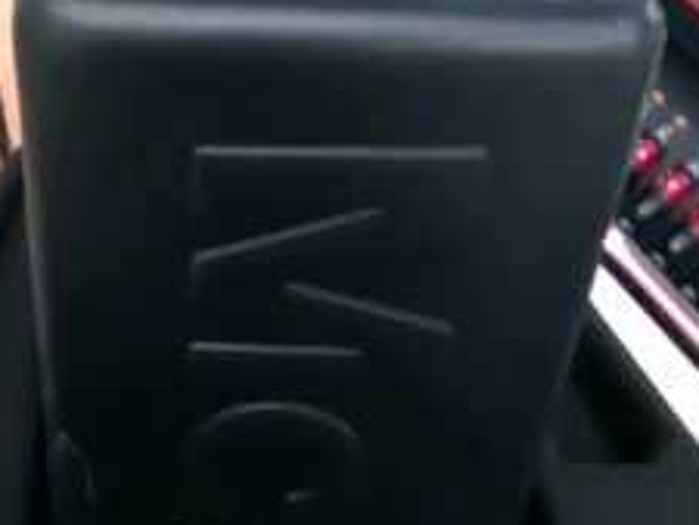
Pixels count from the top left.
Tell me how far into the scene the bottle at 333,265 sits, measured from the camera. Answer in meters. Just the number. 0.06
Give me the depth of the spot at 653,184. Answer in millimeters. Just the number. 2012
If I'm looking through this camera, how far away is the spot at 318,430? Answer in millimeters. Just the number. 72
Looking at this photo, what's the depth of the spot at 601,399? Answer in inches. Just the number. 4
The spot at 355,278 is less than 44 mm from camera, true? no
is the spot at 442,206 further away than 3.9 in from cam no
